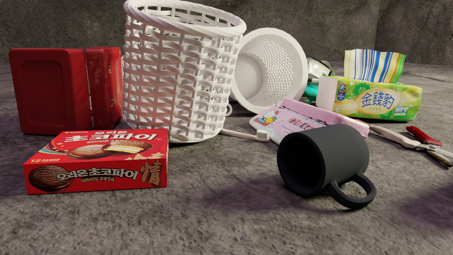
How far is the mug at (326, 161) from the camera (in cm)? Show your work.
Edges: (277, 163), (368, 163)
Actual span parallel to the image plane ≈ 10.3 cm
Span in the image = 368 - 277 = 91 px
Focal length ≈ 320 px
Distance = focal length × actual span / span in the image = 320 × 10.3 / 91 = 36.2 cm
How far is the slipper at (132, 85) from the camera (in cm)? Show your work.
Edges: (89, 82), (165, 82)
Actual span parallel to the image plane ≈ 19.4 cm
Span in the image = 165 - 89 = 76 px
Distance = focal length × actual span / span in the image = 320 × 19.4 / 76 = 81.7 cm
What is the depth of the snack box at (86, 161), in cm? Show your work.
Edges: (23, 165), (168, 156)
Actual span parallel to the image plane ≈ 19.2 cm
Span in the image = √((168 - 23)² + (165 - 156)²) = 145 px
Distance = focal length × actual span / span in the image = 320 × 19.2 / 145 = 42.4 cm
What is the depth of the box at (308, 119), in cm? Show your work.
Edges: (257, 131), (364, 123)
Actual span parallel to the image plane ≈ 19.6 cm
Span in the image = √((364 - 257)² + (131 - 123)²) = 107 px
Distance = focal length × actual span / span in the image = 320 × 19.6 / 107 = 58.6 cm
